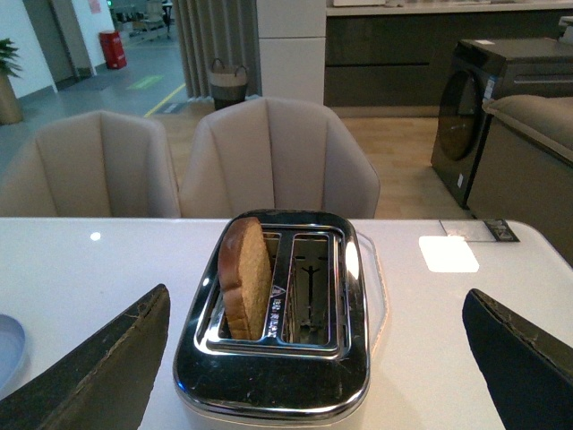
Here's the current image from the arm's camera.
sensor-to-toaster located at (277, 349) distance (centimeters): 26.6
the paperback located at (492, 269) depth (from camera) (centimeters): Not in frame.
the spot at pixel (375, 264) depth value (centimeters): 62.0
